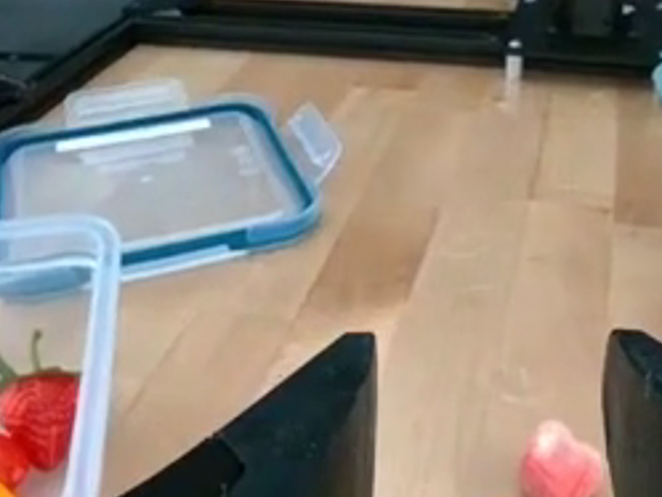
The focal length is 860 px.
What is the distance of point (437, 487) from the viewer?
12.25 inches

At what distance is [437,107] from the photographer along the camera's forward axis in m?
0.581

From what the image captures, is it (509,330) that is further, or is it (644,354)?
(509,330)

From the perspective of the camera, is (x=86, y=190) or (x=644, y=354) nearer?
(x=644, y=354)

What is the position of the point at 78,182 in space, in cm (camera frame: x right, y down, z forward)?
(-14.3, -3.9, 51.1)

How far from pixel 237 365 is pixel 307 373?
0.944 feet

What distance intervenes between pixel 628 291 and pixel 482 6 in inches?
15.69

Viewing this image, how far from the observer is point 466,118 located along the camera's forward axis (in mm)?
567

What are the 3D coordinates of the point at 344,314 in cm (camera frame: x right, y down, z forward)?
(0.7, 3.0, 39.9)

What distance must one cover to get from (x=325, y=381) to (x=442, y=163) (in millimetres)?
435

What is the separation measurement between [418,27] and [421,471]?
44.8cm

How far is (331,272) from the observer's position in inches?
16.87

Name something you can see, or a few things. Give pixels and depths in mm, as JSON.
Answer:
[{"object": "strawberry", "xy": [33, 407], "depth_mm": 326}]

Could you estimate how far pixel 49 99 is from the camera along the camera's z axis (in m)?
0.609

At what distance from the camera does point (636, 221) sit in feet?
1.468

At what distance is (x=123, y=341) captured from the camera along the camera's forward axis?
1.291 feet

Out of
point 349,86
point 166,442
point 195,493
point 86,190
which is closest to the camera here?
point 195,493

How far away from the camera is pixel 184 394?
0.362m
